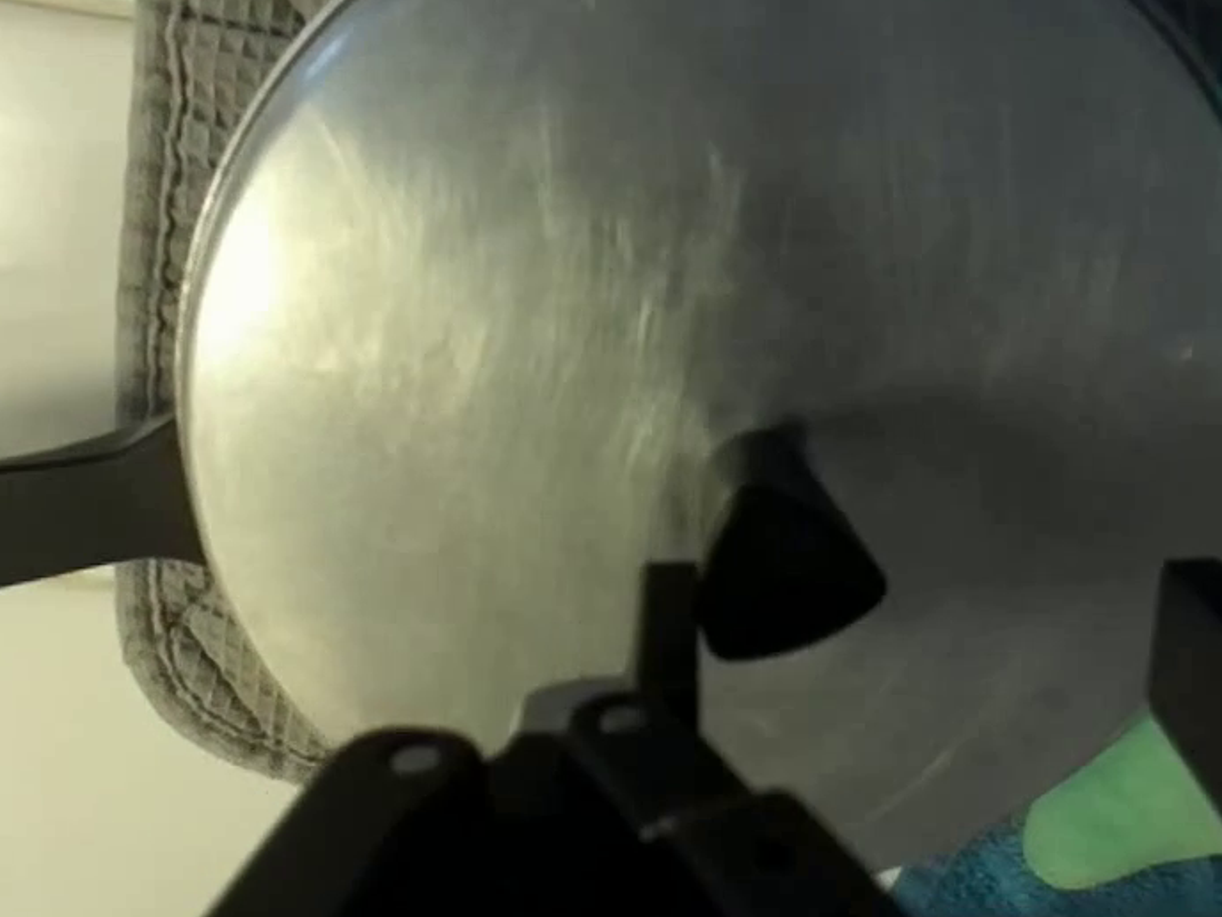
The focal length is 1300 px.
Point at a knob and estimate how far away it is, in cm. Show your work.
Location: (787, 574)
Edges: (697, 593), (838, 507)
Apparent size = √((838 - 697)² + (593 - 507)²) = 165 px
Real size ≈ 2.0 cm
Distance from the camera = focal length × real size / apparent size = 1300 × 2.0 / 165 = 15.8 cm
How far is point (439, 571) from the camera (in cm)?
18.8
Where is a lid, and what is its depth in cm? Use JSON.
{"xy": [517, 271], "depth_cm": 17.1}
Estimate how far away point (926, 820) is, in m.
0.213
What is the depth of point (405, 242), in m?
0.170
